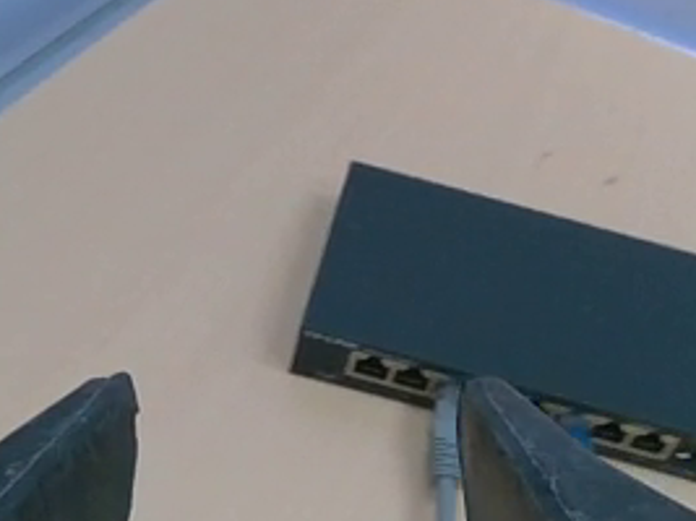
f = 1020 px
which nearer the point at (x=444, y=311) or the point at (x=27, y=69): The point at (x=444, y=311)
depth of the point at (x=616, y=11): 0.621 m
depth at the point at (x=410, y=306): 0.364 m
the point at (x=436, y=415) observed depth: 0.343 m
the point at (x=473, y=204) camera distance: 0.412 m
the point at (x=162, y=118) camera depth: 0.457 m
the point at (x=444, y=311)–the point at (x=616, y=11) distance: 0.332 m
